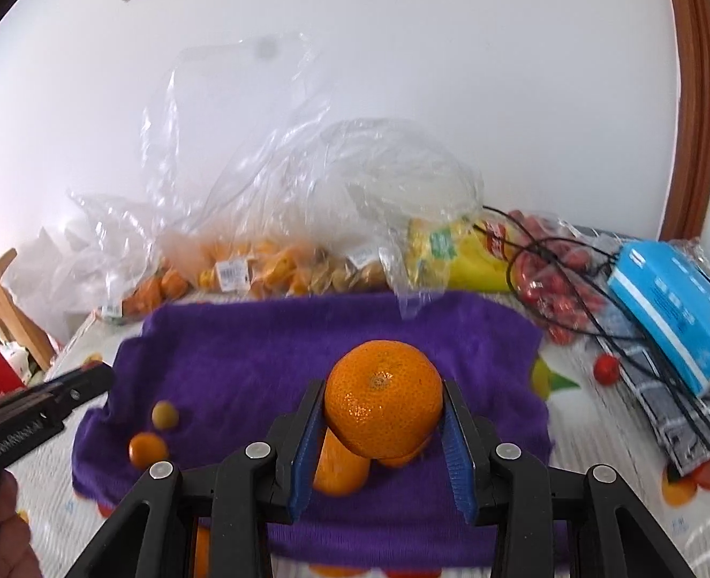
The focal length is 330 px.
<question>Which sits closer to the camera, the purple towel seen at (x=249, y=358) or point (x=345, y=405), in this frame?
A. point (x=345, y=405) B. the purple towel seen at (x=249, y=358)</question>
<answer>A</answer>
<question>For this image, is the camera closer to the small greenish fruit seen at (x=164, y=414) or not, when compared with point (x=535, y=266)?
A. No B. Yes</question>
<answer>B</answer>
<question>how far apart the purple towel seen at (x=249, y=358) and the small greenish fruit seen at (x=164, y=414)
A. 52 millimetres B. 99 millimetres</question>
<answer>B</answer>
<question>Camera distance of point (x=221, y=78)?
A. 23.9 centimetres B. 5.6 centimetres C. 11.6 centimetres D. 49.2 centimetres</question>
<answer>A</answer>
